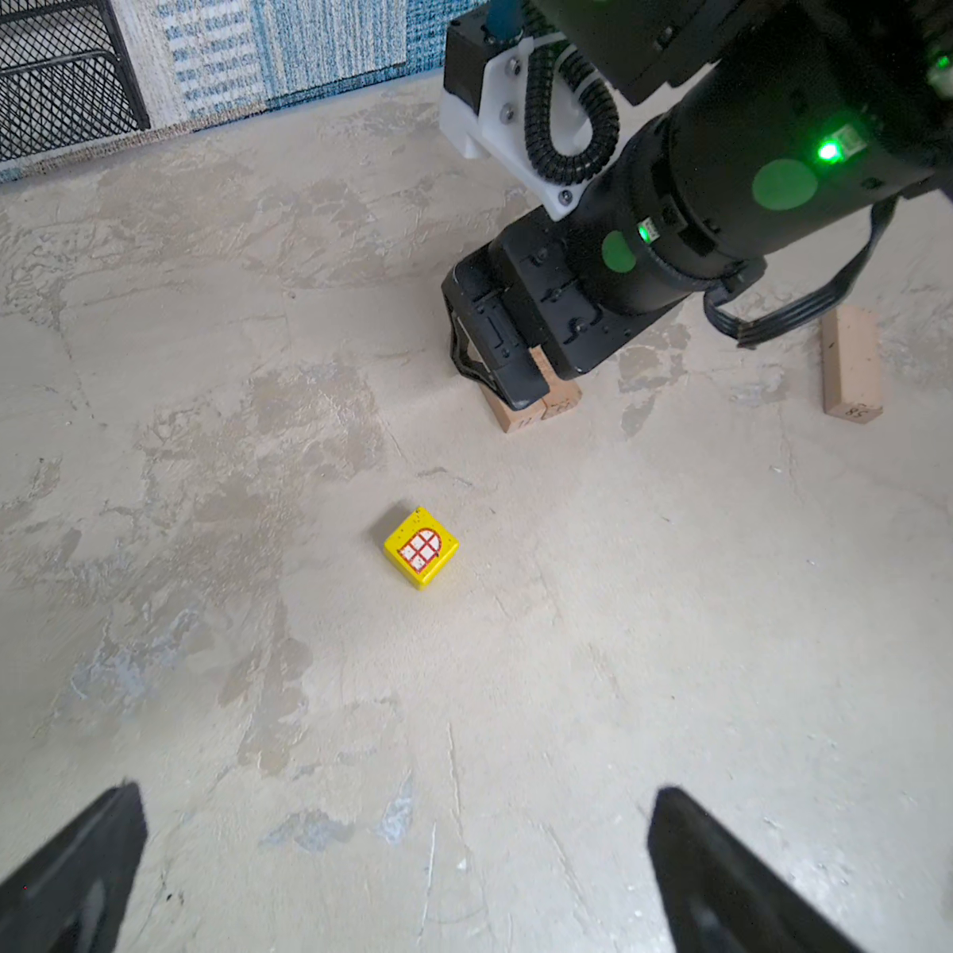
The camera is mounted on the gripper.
Query: Looking down from my wrist, is the yellow cube at (419, 547) off to my left? Reply YES or NO.
Result: NO
Query: Quick check: fingertips to the yellow cube at (419, 547), along the approach axis, how far? No need to be exact.
Result: About 17 centimeters
